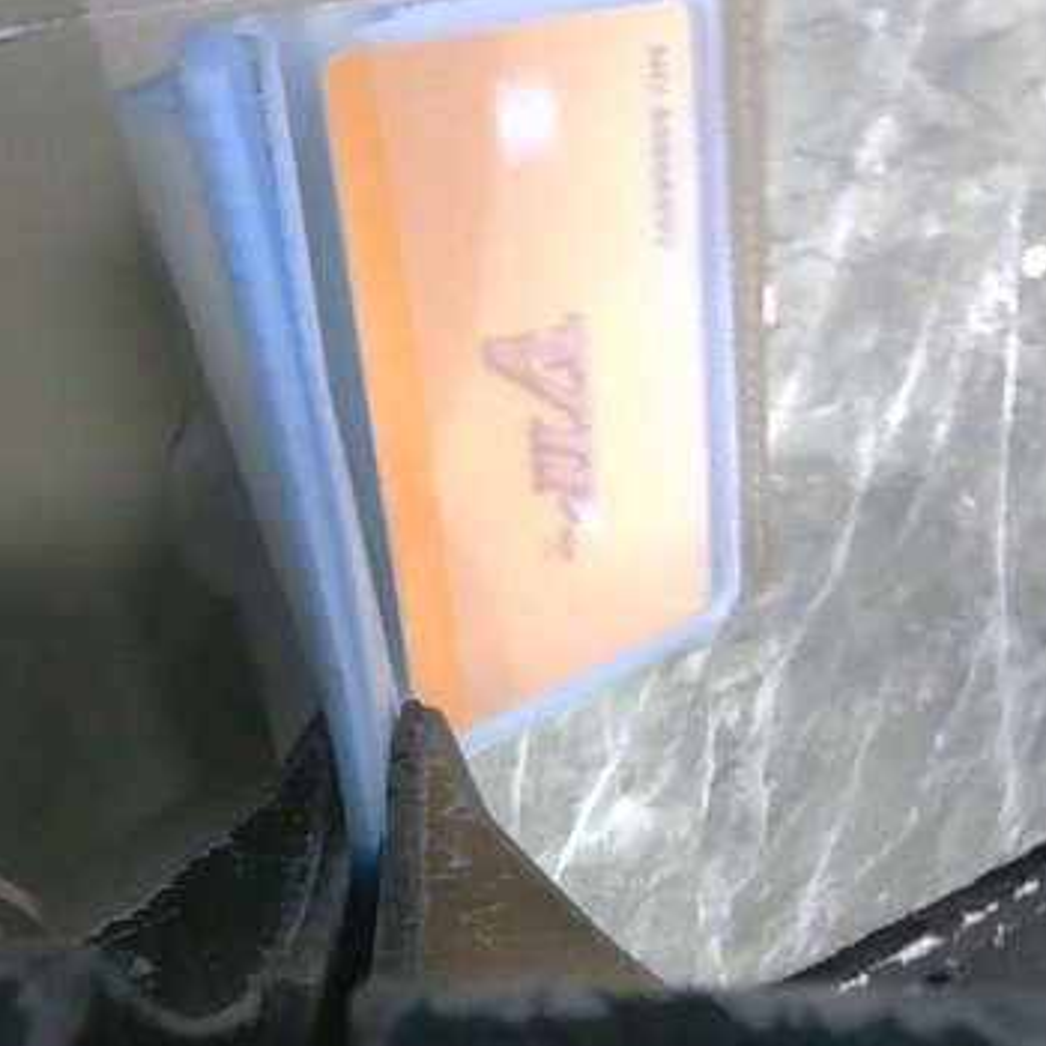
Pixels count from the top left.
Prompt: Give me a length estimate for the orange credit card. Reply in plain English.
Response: 8.4 centimeters end to end.

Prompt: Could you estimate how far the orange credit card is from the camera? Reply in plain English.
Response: It's about 15.3 centimeters away.

